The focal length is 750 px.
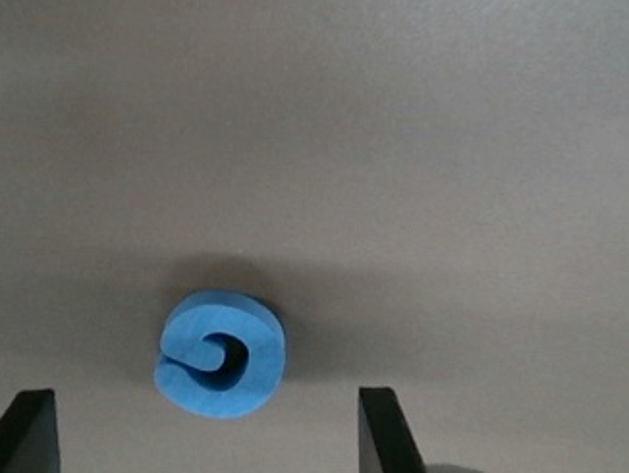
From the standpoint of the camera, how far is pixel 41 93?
0.16 metres

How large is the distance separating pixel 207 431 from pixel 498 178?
98 millimetres

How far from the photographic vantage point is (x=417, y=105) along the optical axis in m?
0.17

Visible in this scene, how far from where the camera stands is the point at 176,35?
6.29 inches

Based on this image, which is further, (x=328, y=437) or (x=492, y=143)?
(x=328, y=437)

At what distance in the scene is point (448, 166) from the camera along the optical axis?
0.18 metres

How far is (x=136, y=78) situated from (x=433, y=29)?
6.7 centimetres

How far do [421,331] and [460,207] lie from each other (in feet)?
0.11

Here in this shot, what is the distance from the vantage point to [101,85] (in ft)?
0.53

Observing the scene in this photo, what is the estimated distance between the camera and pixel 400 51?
0.544ft

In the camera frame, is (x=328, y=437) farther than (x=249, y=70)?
Yes

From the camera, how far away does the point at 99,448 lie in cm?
19.9

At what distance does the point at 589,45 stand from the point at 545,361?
81 millimetres

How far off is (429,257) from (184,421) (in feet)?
0.25

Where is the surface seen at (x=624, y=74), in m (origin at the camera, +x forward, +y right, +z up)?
(0.173, 0.070, 0.037)

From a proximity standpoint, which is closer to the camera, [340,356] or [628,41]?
[628,41]

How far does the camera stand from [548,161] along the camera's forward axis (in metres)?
0.18

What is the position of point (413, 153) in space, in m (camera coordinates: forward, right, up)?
(0.175, 0.023, 0.020)

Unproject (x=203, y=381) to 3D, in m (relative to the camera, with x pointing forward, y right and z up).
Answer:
(0.188, -0.028, -0.035)

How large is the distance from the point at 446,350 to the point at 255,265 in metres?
0.05

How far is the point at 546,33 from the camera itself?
0.17m
